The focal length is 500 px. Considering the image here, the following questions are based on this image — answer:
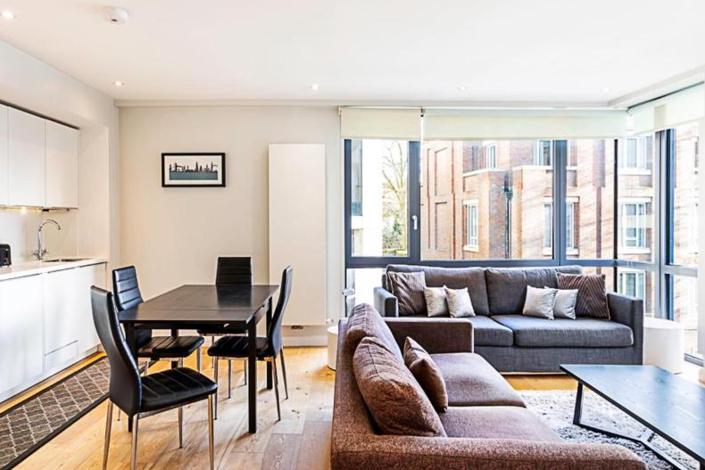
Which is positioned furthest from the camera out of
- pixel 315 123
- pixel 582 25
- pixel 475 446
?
pixel 315 123

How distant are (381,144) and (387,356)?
12.0ft

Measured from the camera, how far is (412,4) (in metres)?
2.96

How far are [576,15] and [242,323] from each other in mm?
2745

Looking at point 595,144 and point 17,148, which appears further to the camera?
point 595,144

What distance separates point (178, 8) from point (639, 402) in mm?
3382

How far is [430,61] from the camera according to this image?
3970 mm

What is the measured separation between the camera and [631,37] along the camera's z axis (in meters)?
3.51

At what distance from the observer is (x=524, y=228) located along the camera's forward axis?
5469 millimetres

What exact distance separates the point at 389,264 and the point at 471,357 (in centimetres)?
220

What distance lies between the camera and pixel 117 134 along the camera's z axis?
5.22 meters

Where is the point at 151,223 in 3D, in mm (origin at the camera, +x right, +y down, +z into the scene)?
(-2125, -121, 5262)

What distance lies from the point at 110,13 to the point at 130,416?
2323mm

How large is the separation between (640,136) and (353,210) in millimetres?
3055

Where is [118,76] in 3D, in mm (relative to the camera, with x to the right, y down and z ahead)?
(-2029, -1374, 4338)

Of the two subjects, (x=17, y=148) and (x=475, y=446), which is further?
(x=17, y=148)

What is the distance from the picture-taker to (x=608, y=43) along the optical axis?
3606mm

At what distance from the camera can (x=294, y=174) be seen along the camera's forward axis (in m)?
5.13

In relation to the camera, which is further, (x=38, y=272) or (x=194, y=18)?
(x=38, y=272)

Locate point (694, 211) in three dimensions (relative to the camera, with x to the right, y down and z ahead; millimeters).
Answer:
(3206, -216, 4708)

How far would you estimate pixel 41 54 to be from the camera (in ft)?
12.4

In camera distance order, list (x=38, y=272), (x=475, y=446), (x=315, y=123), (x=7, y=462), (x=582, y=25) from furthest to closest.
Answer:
(x=315, y=123) > (x=38, y=272) > (x=582, y=25) > (x=7, y=462) > (x=475, y=446)

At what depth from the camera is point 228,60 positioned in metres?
3.92
